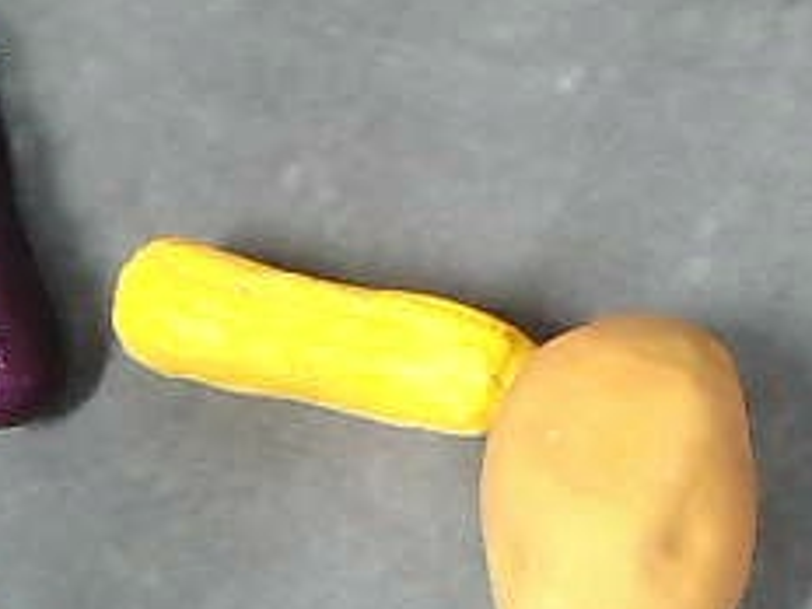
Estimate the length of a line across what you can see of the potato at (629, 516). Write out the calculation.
True size ≈ 6.1 cm
Edges: (481, 516), (754, 516)
Size in pixels = 754 - 481 = 273 px
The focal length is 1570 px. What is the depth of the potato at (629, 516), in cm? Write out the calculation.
Distance = focal length · true size / size in pixels = 1570 · 6.1 / 273 = 35.1 cm
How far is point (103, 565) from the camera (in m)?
0.462
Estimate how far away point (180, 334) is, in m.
0.444
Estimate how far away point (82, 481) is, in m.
0.478
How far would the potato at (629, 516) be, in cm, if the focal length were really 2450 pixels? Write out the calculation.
Distance = focal length · true size / size in pixels = 2450 · 6.1 / 273 = 54.7 cm
